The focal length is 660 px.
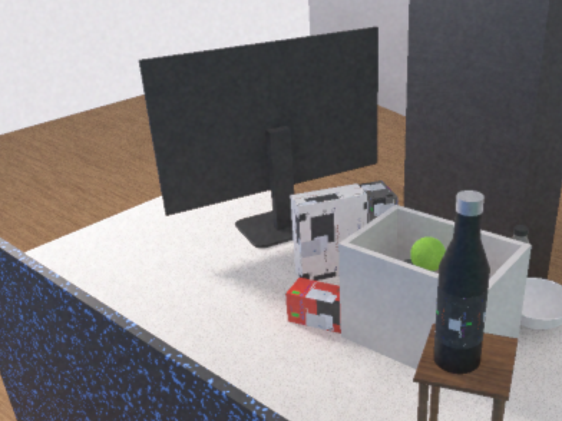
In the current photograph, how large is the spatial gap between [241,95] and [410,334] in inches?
27.98

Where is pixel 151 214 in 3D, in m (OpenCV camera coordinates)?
(-0.358, 0.011, 1.892)

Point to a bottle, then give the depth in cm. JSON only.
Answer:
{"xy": [462, 291], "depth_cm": 73.4}

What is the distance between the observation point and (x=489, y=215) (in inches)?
102.33

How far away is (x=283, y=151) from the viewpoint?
1.651 m

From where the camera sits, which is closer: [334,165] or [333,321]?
[333,321]

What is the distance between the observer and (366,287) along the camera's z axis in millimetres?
1226

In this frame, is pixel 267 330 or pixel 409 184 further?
pixel 409 184

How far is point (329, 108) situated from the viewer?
1.690 meters

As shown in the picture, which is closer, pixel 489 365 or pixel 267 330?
pixel 489 365

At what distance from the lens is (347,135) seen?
5.732 feet

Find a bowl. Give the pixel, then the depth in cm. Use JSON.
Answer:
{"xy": [546, 304], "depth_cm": 135.5}

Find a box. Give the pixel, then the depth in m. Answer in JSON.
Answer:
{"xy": [324, 228], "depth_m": 1.468}

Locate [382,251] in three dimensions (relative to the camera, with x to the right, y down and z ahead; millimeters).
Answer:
(210, 84, 1342)

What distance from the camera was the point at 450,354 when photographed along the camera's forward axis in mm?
779

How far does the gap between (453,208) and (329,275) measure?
135.2cm

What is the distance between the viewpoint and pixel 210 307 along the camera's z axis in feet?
4.793

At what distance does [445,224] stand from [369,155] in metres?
0.561

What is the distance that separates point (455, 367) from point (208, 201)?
3.181 ft

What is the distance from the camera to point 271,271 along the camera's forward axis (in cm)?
157.5
